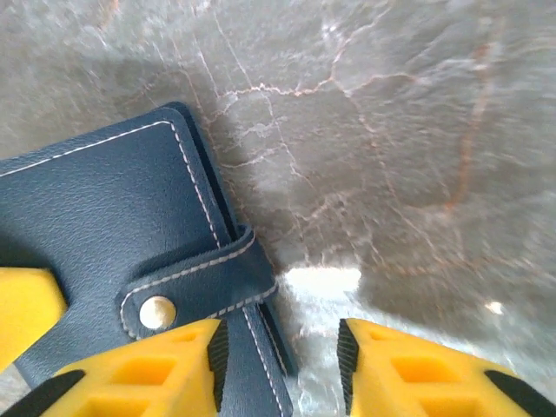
**Question:** distance between the surface at (535,371) and the surface at (69,20)?
**Answer:** 0.172 metres.

**Question:** Verify: the surface at (535,371) has smaller depth from the camera than the surface at (69,20). Write 1 for yes and 0 for no.
**Answer:** 1

**Question:** For this image, determine the depth of the surface at (12,247).
**Answer:** 0.099 metres.

